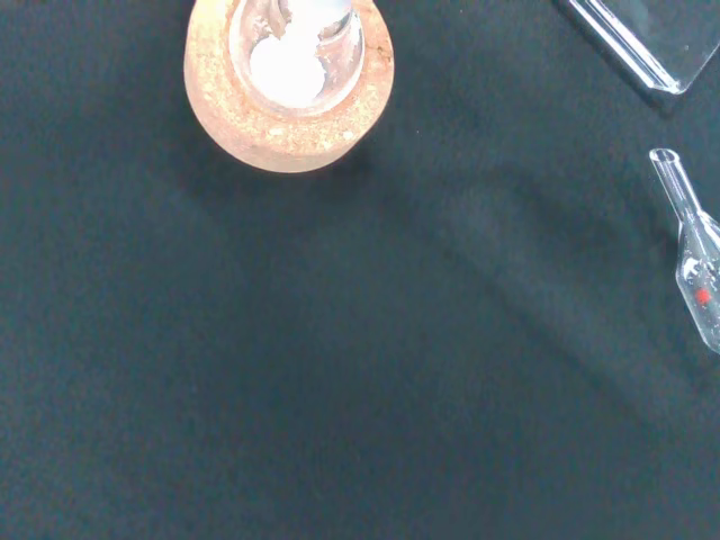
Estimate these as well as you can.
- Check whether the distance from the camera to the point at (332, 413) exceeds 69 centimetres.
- No.
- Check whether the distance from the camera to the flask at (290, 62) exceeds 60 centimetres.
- No.
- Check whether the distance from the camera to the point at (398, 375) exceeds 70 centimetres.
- No.
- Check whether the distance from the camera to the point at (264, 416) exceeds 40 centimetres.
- No.
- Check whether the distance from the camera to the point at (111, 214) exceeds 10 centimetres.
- Yes.
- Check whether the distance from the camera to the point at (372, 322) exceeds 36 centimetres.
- No.
